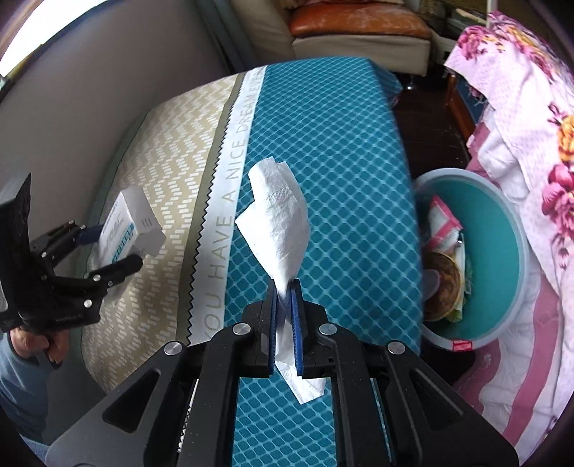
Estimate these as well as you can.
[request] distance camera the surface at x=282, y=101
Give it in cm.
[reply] Around 33.6 centimeters.
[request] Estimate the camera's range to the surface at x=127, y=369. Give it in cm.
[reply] Somewhere near 24.3 centimeters.
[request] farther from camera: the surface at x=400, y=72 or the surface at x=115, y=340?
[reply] The surface at x=400, y=72 is the more distant one.
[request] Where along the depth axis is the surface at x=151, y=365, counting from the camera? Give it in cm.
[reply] About 5.3 centimeters from the camera.
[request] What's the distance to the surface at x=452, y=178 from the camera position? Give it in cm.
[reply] 27.8 centimeters or so.
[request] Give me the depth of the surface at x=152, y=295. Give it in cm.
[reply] 27.3 centimeters.
